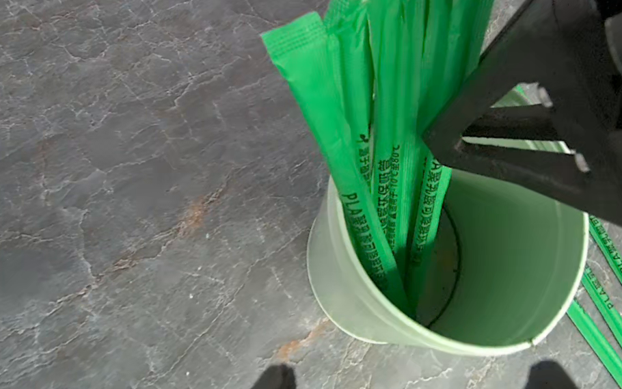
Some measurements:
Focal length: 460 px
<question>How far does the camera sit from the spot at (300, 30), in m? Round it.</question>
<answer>0.13 m.</answer>
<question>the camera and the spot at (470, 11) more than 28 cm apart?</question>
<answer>No.</answer>
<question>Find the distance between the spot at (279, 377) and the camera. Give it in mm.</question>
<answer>96 mm.</answer>
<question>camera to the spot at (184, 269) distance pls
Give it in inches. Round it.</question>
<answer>12 in.</answer>
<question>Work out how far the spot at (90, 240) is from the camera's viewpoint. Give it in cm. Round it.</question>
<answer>31 cm.</answer>
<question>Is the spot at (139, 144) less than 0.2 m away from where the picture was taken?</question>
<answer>No.</answer>
